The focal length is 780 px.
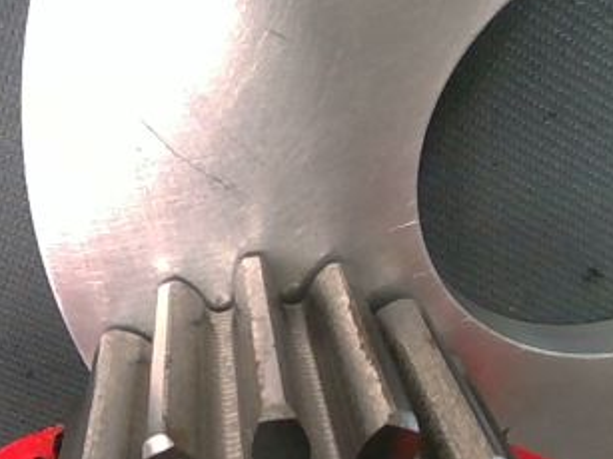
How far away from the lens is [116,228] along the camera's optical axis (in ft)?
0.286

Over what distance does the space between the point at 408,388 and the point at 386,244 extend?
0.020 meters

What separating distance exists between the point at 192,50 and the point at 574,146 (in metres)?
0.048

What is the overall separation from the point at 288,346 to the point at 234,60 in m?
0.030

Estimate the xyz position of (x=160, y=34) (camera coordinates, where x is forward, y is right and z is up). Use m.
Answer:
(0.080, -0.015, 0.020)

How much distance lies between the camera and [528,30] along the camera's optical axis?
9.2 centimetres

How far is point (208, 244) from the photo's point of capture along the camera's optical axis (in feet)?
0.292

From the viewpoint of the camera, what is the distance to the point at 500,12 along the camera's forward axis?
0.091 metres

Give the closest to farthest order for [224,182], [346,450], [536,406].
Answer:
1. [346,450]
2. [224,182]
3. [536,406]

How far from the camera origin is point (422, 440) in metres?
0.072

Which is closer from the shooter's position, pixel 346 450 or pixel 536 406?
pixel 346 450

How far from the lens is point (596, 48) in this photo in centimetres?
9.5

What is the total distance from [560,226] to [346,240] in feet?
0.098

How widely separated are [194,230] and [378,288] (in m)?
0.023

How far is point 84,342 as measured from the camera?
0.303ft

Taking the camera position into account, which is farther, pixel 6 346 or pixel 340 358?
pixel 6 346

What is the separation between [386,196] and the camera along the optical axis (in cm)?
9.1

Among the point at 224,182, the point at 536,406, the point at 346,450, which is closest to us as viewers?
the point at 346,450

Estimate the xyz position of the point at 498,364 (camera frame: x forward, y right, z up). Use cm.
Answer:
(10.4, 2.5, -1.8)

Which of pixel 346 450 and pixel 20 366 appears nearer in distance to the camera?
pixel 346 450

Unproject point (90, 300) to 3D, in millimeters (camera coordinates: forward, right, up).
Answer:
(90, -26, -8)

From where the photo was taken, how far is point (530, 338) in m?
0.106
